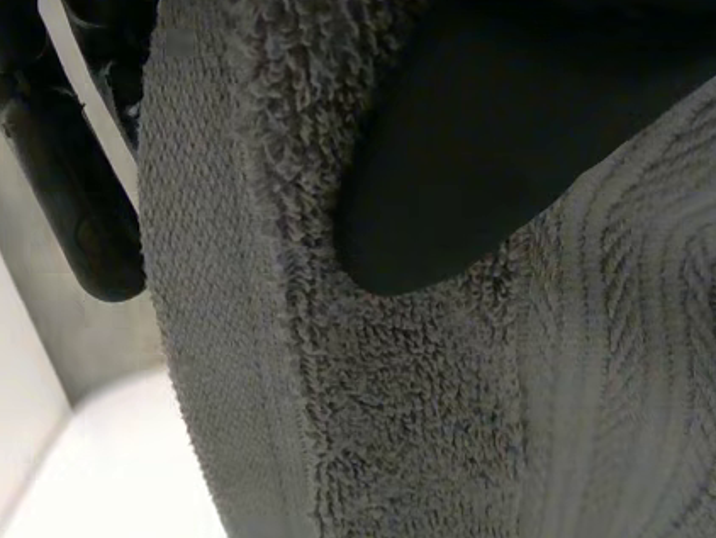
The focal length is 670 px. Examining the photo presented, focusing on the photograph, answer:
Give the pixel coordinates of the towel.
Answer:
(438, 428)

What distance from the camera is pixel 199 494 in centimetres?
40.3

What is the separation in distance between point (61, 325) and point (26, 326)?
1.69 inches

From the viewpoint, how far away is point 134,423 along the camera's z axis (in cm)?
54.9

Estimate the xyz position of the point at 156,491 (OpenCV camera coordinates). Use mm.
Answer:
(-132, 146, 423)

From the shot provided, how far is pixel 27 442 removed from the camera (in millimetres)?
527

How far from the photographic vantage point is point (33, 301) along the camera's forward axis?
2.082 feet

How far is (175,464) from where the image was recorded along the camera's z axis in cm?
45.3

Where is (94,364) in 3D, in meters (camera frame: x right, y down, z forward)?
(-0.270, 0.097, 0.659)

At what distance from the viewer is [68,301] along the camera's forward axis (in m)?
0.64

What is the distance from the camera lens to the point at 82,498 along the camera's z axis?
44.7 centimetres

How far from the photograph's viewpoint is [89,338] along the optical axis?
65.3cm
